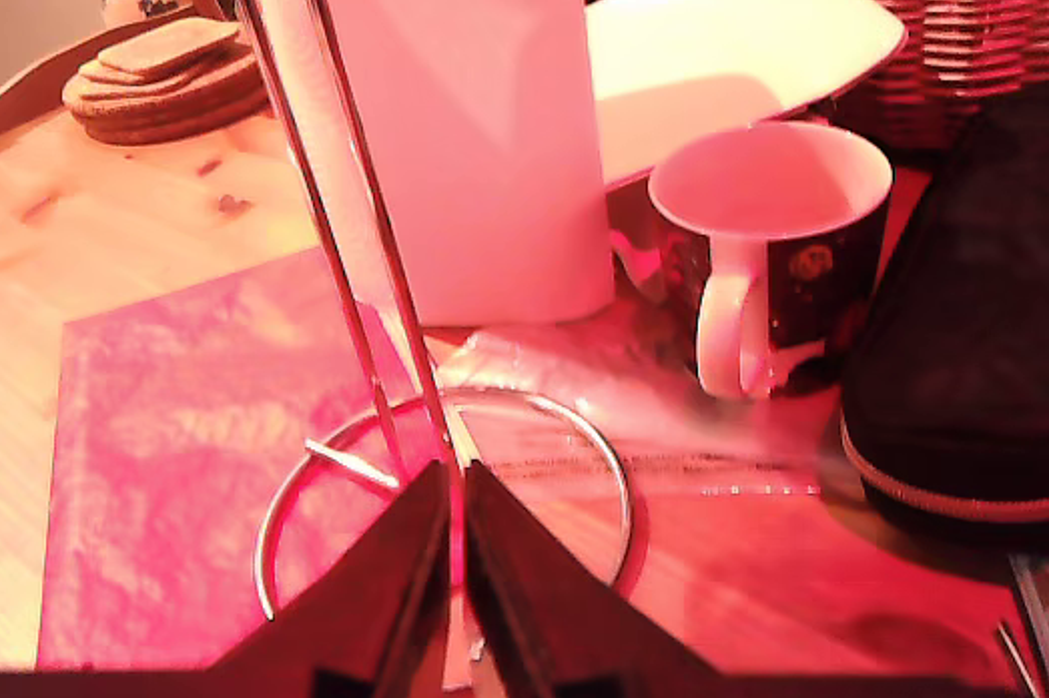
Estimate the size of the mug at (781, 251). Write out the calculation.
Real size ≈ 9.8 cm
Edges: (760, 123), (801, 366)
Apparent size = sqrt((801 - 760)^2 + (366 - 123)^2) = 246 px
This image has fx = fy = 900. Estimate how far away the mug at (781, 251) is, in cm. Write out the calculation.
Distance = focal length * real size / apparent size = 900 * 9.8 / 246 = 35.9 cm
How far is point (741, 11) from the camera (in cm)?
44.5
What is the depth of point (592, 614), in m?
0.087
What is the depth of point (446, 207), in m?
0.383
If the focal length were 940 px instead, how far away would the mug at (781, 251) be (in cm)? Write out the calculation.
Distance = focal length * real size / apparent size = 940 * 9.8 / 246 = 37.4 cm
